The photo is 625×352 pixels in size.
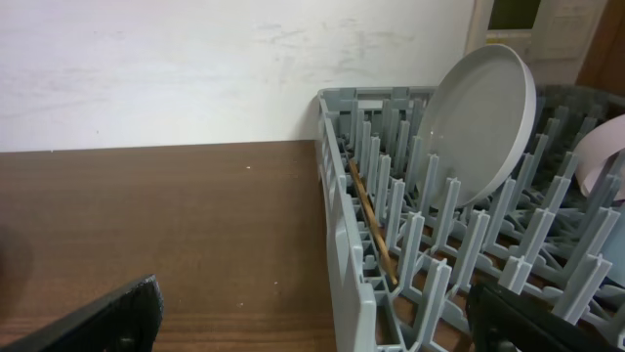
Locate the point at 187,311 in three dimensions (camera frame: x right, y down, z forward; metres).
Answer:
(-0.112, 0.124, 0.287)

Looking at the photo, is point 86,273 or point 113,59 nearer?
point 86,273

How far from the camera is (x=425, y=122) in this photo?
44.5 centimetres

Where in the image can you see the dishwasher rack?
(341, 243)

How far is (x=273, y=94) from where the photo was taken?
577 millimetres

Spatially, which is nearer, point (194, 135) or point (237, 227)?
point (237, 227)

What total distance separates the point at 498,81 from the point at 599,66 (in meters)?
0.421

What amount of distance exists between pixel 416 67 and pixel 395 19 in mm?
93

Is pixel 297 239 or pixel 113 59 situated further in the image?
pixel 113 59

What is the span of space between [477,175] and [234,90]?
41.8 centimetres

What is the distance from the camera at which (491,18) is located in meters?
0.538

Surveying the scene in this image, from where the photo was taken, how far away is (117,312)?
0.074 meters

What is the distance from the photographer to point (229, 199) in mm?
445

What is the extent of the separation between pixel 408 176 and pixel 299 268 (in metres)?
0.199

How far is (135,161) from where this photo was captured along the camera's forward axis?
55.2cm

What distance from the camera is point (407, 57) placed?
0.559 m

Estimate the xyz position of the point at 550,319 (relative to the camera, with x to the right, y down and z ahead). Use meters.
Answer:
(0.051, 0.030, 0.066)

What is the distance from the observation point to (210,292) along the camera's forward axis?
30.5 cm
